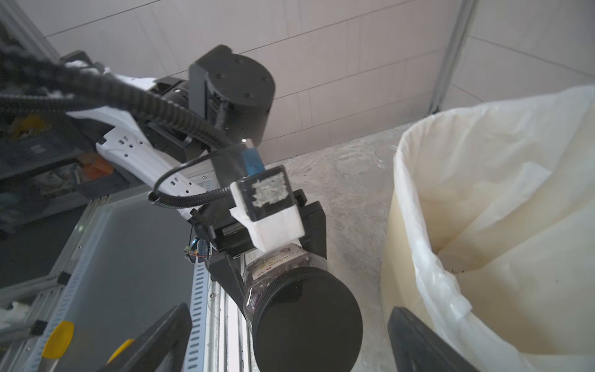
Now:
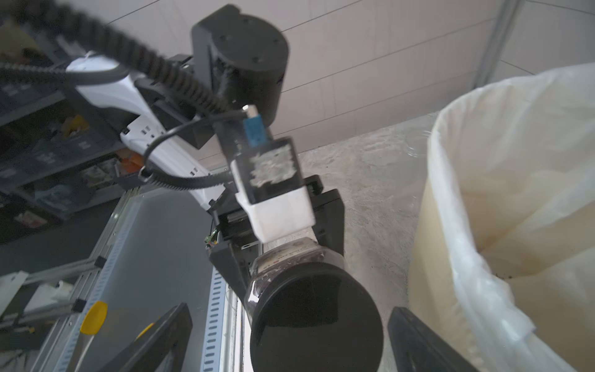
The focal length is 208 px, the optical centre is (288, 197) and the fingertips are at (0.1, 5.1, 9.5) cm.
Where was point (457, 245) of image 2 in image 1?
[418, 246]
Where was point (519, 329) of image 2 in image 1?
[461, 310]
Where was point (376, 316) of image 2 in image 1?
[358, 312]
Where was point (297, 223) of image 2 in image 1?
[290, 234]
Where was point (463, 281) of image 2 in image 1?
[422, 276]
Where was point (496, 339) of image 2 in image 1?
[446, 319]
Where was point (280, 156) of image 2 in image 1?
[276, 182]
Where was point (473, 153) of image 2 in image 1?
[430, 167]
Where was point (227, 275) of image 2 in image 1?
[225, 283]
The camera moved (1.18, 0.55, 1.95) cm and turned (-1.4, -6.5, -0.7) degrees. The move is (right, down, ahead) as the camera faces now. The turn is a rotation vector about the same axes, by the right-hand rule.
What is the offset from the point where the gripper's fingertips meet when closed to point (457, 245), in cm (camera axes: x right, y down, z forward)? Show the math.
Same point in image 1: (418, 246)
Lens distortion: small
Without the rotation = (418, 246) rotated by (1.4, 6.5, 0.7) degrees = (452, 246)
Parallax in x = 452 - 457 = -5 px, too small to triangulate
Estimated depth ≈ 12.6 cm
Right of the camera ≈ 10.3 cm
Down from the camera ≈ 2.7 cm
Offset = (right, down, depth) - fingertips = (10.3, 2.7, 12.6) - (0.1, 5.1, 9.5) = (10.2, -2.4, 3.1) cm
Is that point where the fingertips would close? no
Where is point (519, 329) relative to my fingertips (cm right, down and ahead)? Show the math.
Same point in image 1: (461, 310)
Lens distortion: small
Without the rotation = (461, 310) rotated by (1.4, 6.5, 0.7) degrees = (501, 318)
Parallax in x = 501 - 519 = -18 px
Pixels from centre = 501 - 288 = 213 px
Depth = (focal length × move right - pixels from centre × move ahead) / parallax = (208 × 1.18 - 213 × 1.95) / (-18) = (245.44 - 415.35) / (-18) = -169.91 / (-18) = 9.4 cm
Right of the camera ≈ 10.5 cm
Down from the camera ≈ 5.6 cm
Offset = (right, down, depth) - fingertips = (10.5, 5.6, 9.4) - (0.1, 5.1, 9.5) = (10.4, 0.5, -0.1) cm
Is that point where the fingertips would close? no
